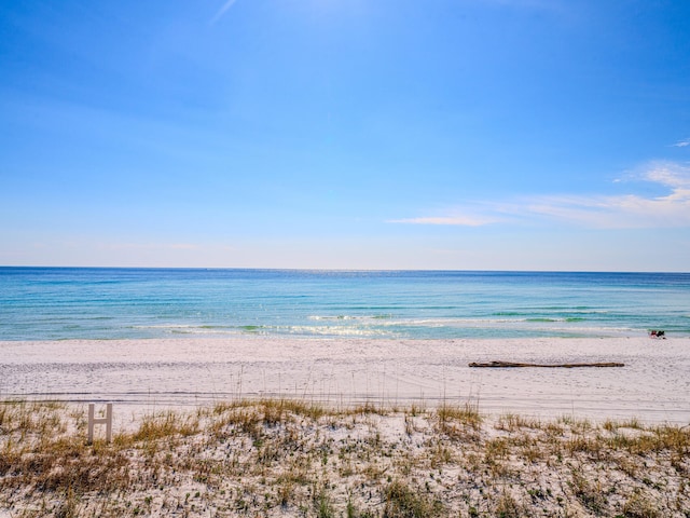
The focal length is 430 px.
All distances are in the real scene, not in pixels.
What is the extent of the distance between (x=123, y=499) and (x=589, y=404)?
13.7 meters

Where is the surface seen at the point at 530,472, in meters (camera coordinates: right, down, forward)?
(3.35, 3.84, 7.76)

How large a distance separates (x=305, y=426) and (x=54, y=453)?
4.90 m

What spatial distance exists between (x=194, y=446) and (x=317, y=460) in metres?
2.60

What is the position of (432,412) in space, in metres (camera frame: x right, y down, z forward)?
(2.30, 4.02, 11.27)

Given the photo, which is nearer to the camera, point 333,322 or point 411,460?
point 411,460

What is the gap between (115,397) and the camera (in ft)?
47.5

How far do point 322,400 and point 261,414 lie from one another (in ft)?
13.8

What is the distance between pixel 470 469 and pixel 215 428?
5.47m

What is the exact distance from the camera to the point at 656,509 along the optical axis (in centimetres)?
662

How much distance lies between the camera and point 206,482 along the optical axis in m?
7.44

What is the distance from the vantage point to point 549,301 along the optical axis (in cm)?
5691

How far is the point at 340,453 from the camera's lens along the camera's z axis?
860cm

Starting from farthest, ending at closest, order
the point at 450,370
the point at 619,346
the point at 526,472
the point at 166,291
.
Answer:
the point at 166,291
the point at 619,346
the point at 450,370
the point at 526,472

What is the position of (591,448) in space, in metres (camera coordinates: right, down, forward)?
(5.00, 3.84, 8.73)

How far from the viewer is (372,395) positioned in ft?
49.6

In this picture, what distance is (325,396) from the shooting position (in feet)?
49.2

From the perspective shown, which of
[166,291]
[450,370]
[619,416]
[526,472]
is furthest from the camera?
[166,291]

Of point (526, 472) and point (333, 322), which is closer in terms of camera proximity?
point (526, 472)

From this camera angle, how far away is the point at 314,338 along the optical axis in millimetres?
29797

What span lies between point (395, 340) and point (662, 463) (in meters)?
20.8

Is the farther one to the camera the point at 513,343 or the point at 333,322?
the point at 333,322

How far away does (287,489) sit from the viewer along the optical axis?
714 cm
